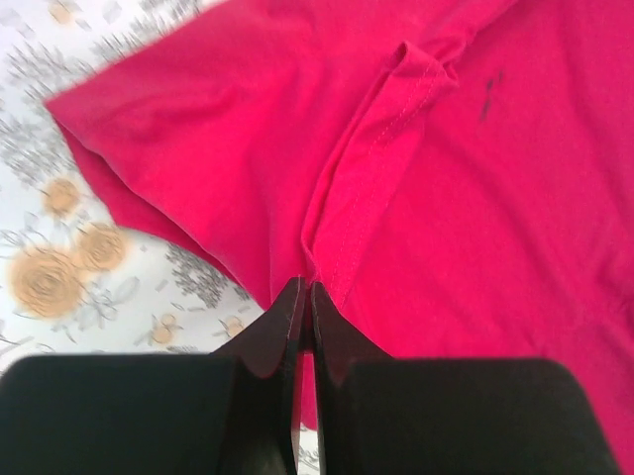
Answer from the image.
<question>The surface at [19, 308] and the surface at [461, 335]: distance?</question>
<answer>About 0.290 m apart.</answer>
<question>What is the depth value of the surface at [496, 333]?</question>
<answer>About 0.266 m from the camera.</answer>
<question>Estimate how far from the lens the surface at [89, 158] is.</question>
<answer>The depth is 0.230 m.</answer>
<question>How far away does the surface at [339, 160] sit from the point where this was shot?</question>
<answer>Somewhere near 0.224 m.</answer>
